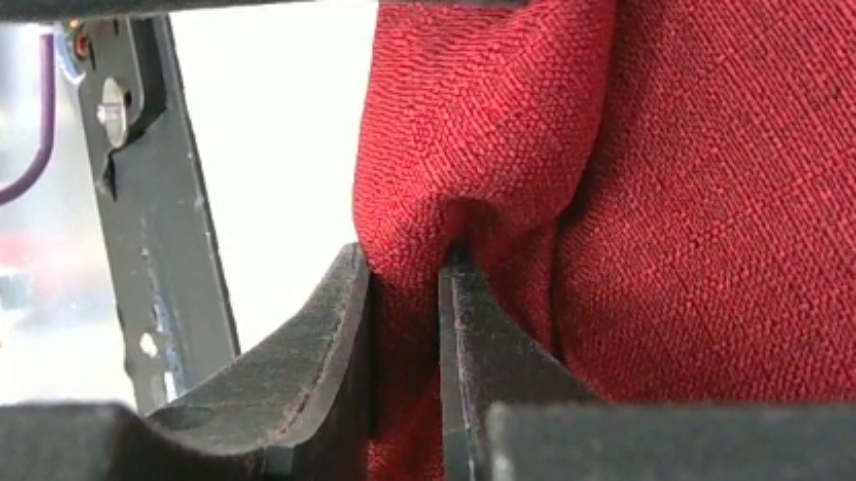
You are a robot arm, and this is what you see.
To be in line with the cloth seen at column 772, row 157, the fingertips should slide 2.0 in right.
